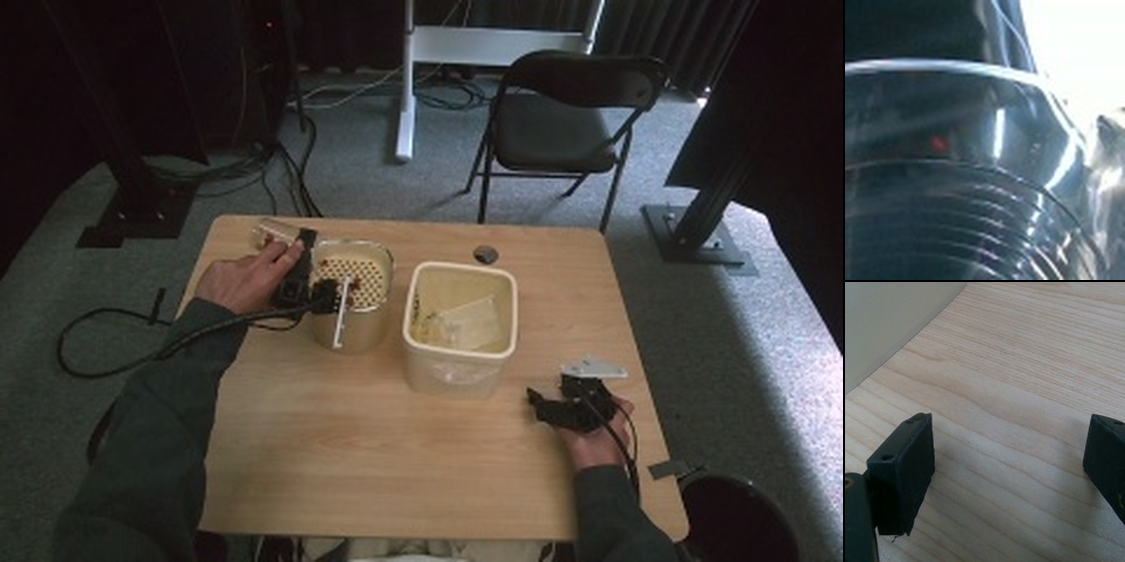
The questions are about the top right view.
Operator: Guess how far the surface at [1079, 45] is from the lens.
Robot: 0.6 ft
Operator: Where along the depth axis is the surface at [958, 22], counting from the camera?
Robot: 6.9 ft
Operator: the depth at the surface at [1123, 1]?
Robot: 0.6 ft
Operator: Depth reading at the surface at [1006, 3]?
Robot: 6.4 ft
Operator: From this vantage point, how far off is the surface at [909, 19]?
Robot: 6.7 ft
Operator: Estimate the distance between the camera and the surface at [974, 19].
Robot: 7.0 ft
